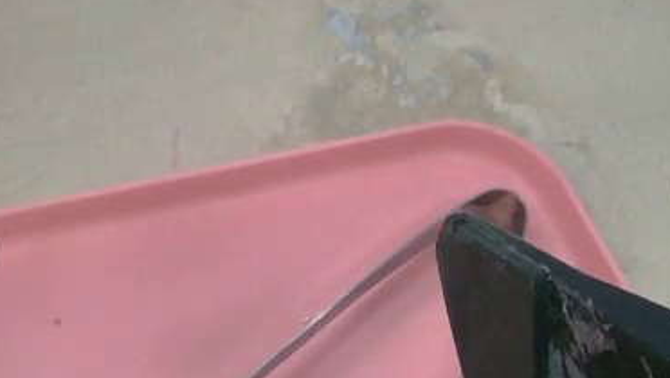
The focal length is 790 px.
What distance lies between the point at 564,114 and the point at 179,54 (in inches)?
5.53

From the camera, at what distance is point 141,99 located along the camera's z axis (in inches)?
10.64

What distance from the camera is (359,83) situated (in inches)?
11.32

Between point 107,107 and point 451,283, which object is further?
point 107,107

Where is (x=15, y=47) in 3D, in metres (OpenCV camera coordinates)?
(-0.119, -0.052, 0.276)

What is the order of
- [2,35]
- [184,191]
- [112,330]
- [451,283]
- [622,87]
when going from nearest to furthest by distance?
[451,283] < [112,330] < [184,191] < [2,35] < [622,87]

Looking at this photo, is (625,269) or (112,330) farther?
(625,269)

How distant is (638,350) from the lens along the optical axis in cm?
8.5

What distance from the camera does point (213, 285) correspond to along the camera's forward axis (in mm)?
236

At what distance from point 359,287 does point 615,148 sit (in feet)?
0.369

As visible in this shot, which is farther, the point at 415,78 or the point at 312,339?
the point at 415,78

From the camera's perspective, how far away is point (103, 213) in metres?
0.241

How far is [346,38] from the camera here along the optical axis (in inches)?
11.76

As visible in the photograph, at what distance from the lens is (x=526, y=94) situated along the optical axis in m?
0.295

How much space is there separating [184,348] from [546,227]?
4.80 inches

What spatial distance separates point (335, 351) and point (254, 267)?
0.035 meters

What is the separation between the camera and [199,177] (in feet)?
0.814

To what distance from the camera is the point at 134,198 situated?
24.3cm

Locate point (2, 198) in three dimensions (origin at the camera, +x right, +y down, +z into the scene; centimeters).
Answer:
(-10.8, 0.3, 24.2)

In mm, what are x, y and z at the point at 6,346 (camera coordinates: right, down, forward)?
(-95, 46, 216)

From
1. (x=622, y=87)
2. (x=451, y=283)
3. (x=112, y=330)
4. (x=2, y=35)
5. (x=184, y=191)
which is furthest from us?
(x=622, y=87)

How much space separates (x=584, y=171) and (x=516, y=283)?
0.177 metres

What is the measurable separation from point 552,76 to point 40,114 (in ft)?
0.613
